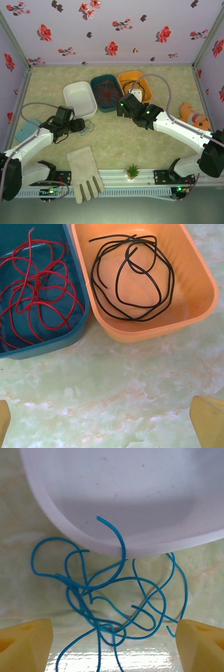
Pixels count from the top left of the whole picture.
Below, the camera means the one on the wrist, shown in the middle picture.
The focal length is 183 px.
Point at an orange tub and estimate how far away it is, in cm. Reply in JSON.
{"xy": [197, 285], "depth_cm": 26.0}
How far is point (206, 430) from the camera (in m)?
0.081
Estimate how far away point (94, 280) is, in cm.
31.6
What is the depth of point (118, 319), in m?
0.290
